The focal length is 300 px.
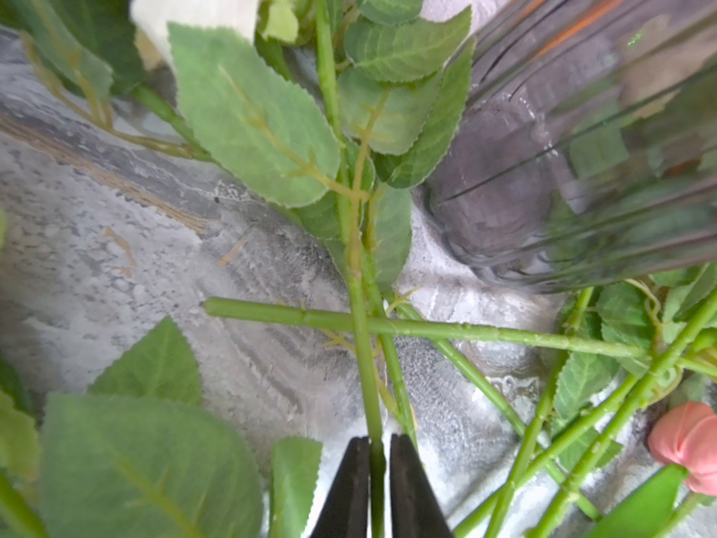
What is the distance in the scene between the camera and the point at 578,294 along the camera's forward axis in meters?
0.15

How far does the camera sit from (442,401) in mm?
132

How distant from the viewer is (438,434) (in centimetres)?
13.1

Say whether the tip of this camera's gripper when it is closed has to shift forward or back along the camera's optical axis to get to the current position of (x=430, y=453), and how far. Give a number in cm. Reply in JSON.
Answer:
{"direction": "forward", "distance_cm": 3.6}

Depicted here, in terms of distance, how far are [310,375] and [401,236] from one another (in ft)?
0.21

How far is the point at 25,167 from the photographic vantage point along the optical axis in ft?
0.33

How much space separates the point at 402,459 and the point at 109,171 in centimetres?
12.4

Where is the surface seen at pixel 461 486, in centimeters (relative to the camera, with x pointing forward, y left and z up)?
(13.3, -4.7, -9.3)

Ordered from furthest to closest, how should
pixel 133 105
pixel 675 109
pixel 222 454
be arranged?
pixel 133 105
pixel 222 454
pixel 675 109

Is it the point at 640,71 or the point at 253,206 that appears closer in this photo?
the point at 640,71

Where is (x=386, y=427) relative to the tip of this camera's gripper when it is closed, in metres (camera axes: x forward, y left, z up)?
(0.031, -0.005, -0.010)

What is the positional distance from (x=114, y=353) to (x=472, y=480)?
0.495ft

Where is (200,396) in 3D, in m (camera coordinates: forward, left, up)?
(0.107, 0.054, -0.041)

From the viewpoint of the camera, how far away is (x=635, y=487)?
0.16 m

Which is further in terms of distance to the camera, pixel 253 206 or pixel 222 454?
pixel 253 206

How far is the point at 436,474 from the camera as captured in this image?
13.0 centimetres

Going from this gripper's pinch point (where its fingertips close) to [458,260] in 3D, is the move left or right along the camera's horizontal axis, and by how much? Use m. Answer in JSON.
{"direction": "right", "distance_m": 0.036}

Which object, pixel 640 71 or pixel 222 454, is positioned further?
pixel 222 454

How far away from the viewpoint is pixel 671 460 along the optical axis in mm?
152

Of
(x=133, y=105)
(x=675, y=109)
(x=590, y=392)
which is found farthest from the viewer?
(x=590, y=392)

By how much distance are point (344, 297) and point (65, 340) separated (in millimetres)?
89

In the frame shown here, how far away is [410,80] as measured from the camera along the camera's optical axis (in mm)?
93

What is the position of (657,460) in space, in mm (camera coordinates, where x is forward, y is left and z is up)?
(160, -174, -104)

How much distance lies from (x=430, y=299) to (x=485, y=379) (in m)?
0.04

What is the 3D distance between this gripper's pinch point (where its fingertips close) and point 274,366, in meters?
0.05

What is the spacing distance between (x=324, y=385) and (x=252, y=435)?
0.097 ft

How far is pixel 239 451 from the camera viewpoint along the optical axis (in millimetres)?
90
